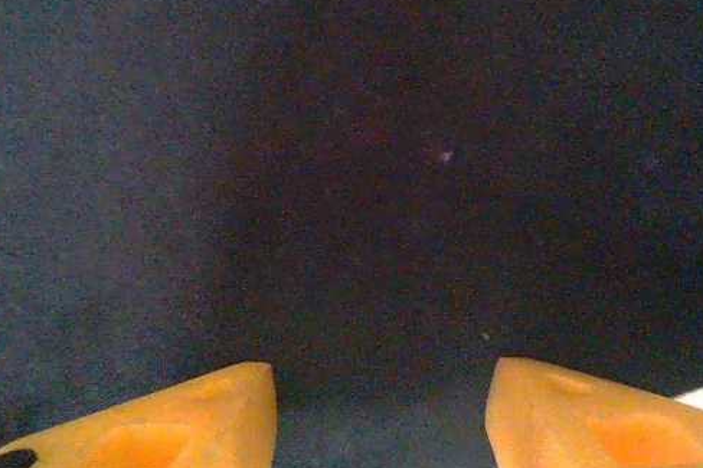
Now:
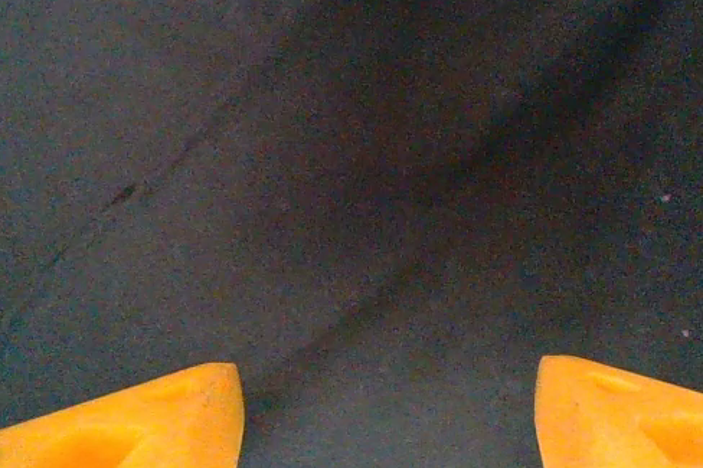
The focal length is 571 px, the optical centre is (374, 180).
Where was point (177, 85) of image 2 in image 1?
[152, 158]
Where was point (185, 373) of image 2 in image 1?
on the gripper
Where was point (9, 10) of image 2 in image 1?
out of view
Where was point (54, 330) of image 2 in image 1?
out of view
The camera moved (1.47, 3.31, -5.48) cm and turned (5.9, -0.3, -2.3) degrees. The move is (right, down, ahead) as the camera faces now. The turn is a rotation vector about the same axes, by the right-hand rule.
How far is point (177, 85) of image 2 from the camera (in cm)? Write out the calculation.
In image 1: (152, 158)
Lens distortion: small
Without the rotation = (152, 158) rotated by (-5.9, 0.3, 2.3) degrees = (155, 208)
Disparity in y = 208 - 85 = 123 px
Pixels from centre = 208 - 180 = 28 px
Depth = (focal length · move down - pixels from centre · move ahead) / disparity = (571 · 3.31 - 28 · (-5.48)) / 123 = (1890.01 - (-153.44)) / 123 = 2043.45 / 123 = 16.6 cm
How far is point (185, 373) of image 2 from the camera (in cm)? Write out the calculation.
In image 1: it moves with the camera, so can't triangulate
Estimated depth ≈ 8.4 cm
